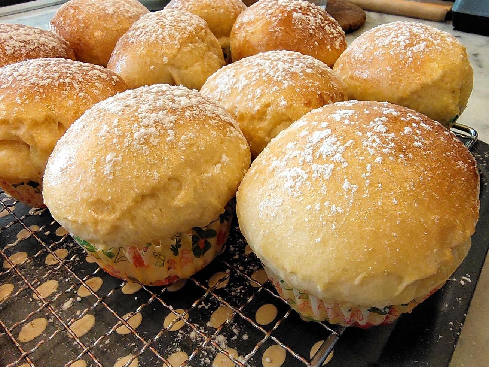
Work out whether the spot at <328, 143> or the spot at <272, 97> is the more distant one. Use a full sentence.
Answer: Measured from the camera, the farther of the spot at <328, 143> and the spot at <272, 97> is the spot at <272, 97>.
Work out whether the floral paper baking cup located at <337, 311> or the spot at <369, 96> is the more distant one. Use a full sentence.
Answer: Measured from the camera, the farther of the floral paper baking cup located at <337, 311> and the spot at <369, 96> is the spot at <369, 96>.
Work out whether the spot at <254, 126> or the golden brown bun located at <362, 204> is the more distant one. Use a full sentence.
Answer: Measured from the camera, the farther of the spot at <254, 126> and the golden brown bun located at <362, 204> is the spot at <254, 126>.
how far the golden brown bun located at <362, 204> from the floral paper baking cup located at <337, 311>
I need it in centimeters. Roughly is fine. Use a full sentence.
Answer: Measured in 3D, the distance from the golden brown bun located at <362, 204> to the floral paper baking cup located at <337, 311> is 4 cm.
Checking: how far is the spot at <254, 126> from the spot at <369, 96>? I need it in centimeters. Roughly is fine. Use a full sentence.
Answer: Measured in 3D, the distance from the spot at <254, 126> to the spot at <369, 96> is 6 cm.
